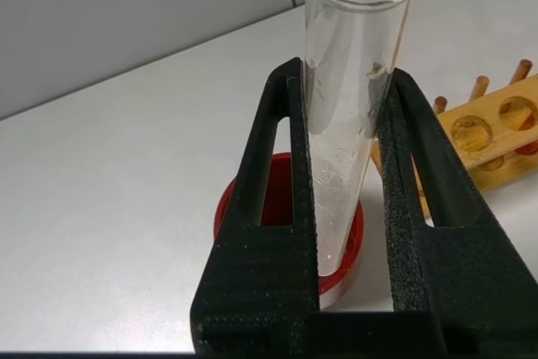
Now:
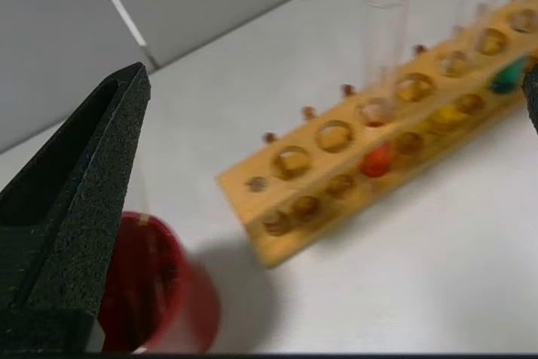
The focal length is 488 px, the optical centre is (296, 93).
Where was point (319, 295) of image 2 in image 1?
hidden
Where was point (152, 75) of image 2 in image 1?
[289, 10]
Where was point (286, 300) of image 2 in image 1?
hidden
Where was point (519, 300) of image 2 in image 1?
out of view
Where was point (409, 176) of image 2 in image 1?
out of view
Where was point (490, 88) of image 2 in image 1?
out of view
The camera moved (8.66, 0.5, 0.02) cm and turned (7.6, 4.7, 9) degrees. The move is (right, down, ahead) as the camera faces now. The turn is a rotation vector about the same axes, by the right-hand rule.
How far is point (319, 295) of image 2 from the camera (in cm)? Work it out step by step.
Same point in image 1: hidden, so can't triangulate
Depth ~ 32.1 cm
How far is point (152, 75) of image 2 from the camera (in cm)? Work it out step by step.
Same point in image 1: (289, 10)
Lens distortion: small
With the camera's turn undone = (289, 10) rotated by (-7.6, -4.7, -9) degrees = (242, 80)
Shift in x = 242 - 152 = 90 px
Pixels from centre = 242 - 296 = -54 px
Depth = (focal length * move right - pixels from centre * move ahead) / shift = (488 * 8.66 - (-54) * 0.02) / 90 = (4226.08 - (-1.08)) / 90 = 4227.16 / 90 = 47.0 cm
